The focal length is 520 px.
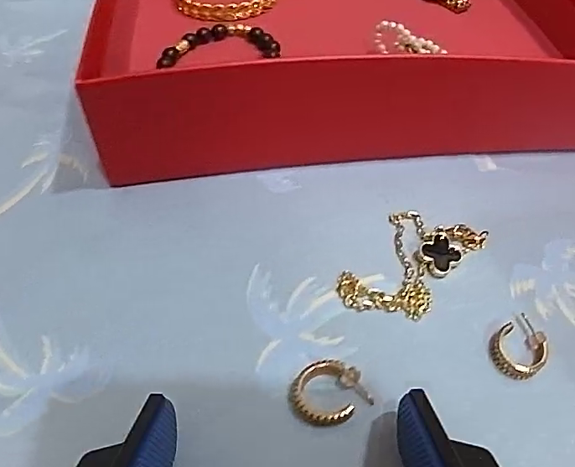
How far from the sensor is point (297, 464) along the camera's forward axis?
117 millimetres

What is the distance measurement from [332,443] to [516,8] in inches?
11.37

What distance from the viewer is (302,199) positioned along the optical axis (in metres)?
0.181

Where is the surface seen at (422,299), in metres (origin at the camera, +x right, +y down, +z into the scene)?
(0.041, 0.020, 0.152)

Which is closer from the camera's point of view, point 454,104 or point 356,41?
point 454,104

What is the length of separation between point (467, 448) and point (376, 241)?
88mm

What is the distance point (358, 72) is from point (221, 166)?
0.196ft

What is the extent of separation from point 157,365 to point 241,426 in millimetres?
30

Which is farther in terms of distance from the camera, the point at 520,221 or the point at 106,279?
the point at 520,221

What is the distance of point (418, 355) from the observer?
0.139m

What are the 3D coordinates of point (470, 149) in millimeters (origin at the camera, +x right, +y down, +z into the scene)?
(74, -35, 198)

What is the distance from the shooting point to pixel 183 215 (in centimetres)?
17.5

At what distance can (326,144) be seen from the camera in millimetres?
185

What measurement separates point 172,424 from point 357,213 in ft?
0.317

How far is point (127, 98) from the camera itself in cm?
15.5

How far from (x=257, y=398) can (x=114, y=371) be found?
41 mm

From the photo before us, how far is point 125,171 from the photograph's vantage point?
17.9 centimetres

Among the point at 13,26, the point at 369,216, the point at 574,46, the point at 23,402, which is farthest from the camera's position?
the point at 13,26

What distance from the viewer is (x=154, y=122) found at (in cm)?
16.5

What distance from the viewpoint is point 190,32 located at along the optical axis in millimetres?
254

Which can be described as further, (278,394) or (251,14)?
(251,14)

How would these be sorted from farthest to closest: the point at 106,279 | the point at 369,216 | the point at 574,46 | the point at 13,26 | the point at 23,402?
1. the point at 13,26
2. the point at 574,46
3. the point at 369,216
4. the point at 106,279
5. the point at 23,402

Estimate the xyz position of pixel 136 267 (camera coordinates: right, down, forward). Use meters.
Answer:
(-0.048, 0.010, 0.159)
